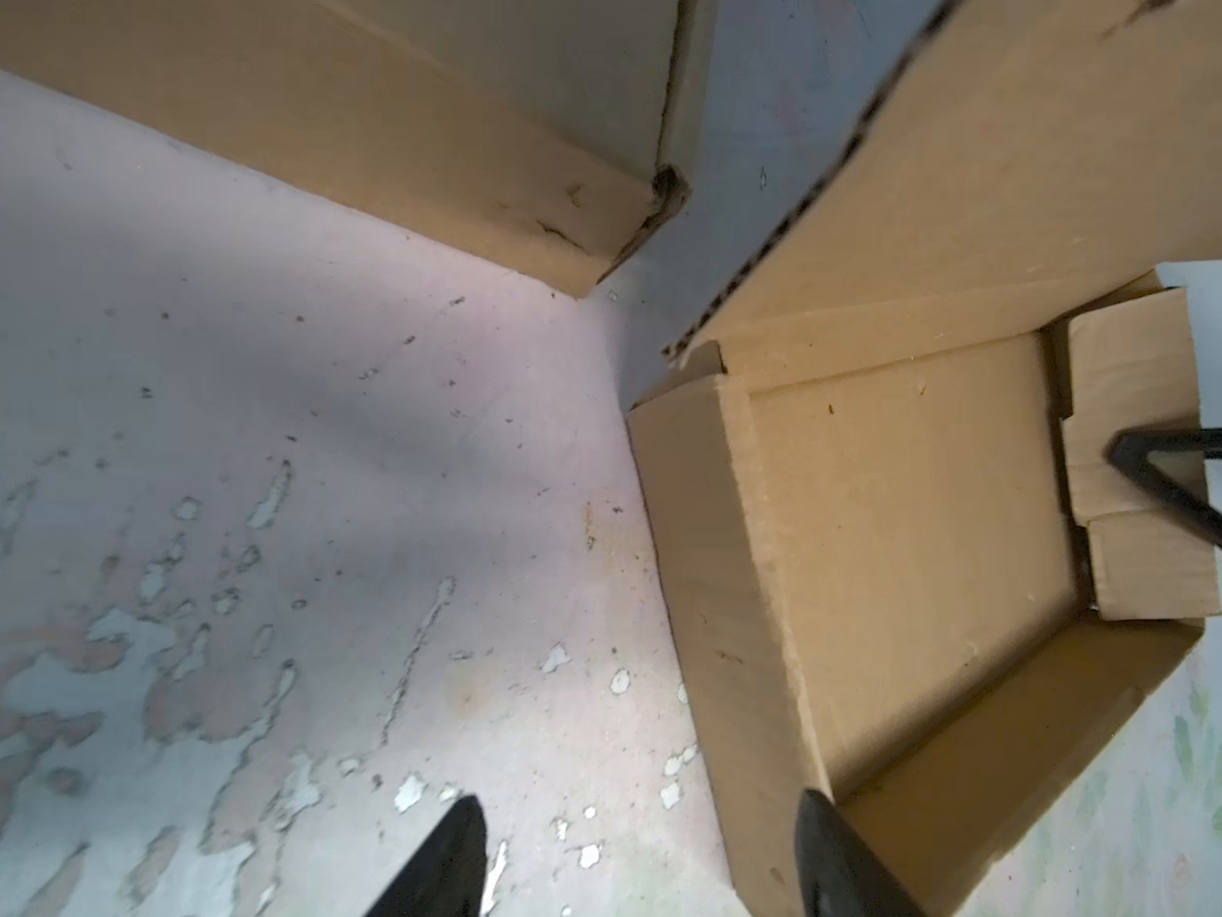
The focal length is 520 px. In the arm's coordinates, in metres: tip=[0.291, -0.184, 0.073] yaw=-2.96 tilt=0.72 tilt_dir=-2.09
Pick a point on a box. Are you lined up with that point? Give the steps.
Box: pixel (493, 122)
Where the gripper would land if it went straight down: (518, 716)
Gap right in the picture ≈ -0.022 m
Gap up in the picture ≈ 0.125 m
Picture right, in the arm's axes = (cos(yaw), sin(yaw)) = (cos(-2.96), sin(-2.96)) = (-0.984, -0.181)
Picture up, in the arm's axes = (-sin(yaw), cos(yaw)) = (0.181, -0.984)
Move = gap right × picture right + gap up × picture up = -0.022 × (-0.984, -0.181) + 0.125 × (0.181, -0.984) = (0.044, -0.119) m
Target = tip + move = (0.291, -0.184) + (0.044, -0.119) = (0.335, -0.303) m
Length of the move = √(0.044² + (-0.119)²) = 0.127 m
Lined up (within 0.02 m)? 0.127 ≥ 0.02, so no
